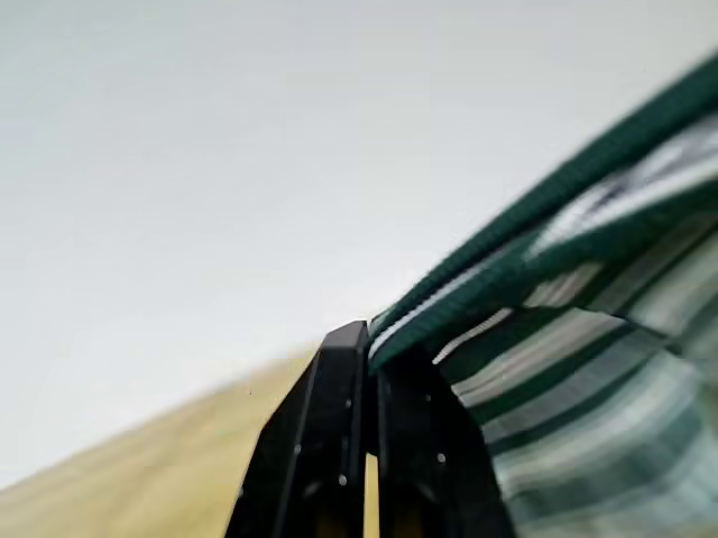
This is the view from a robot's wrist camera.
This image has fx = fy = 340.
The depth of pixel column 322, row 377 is 67 mm.
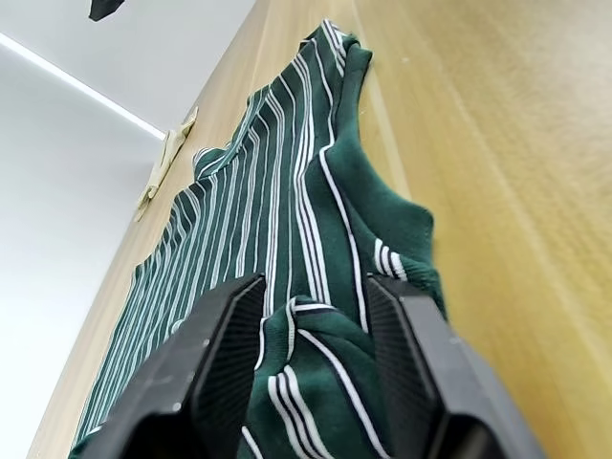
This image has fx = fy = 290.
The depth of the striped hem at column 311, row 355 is 106 mm.
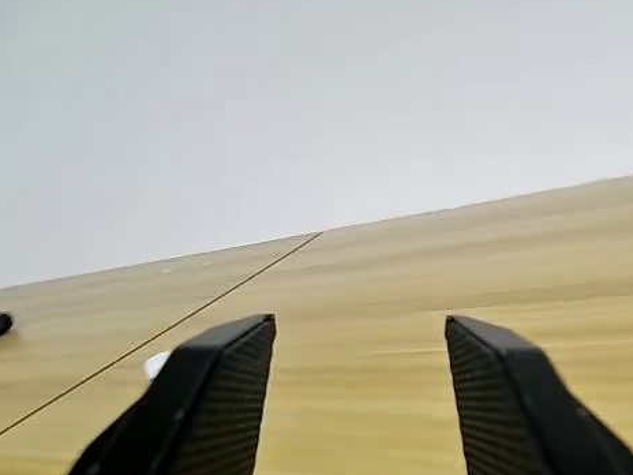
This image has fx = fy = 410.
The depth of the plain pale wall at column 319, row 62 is 567 mm.
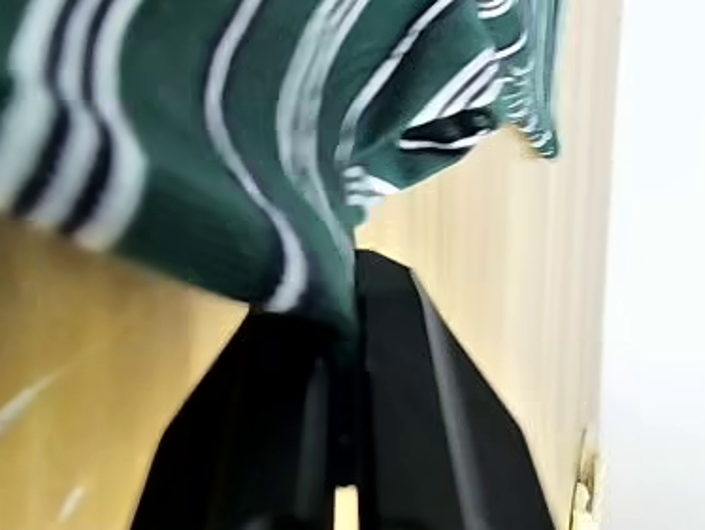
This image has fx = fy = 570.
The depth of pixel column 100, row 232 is 76 mm.
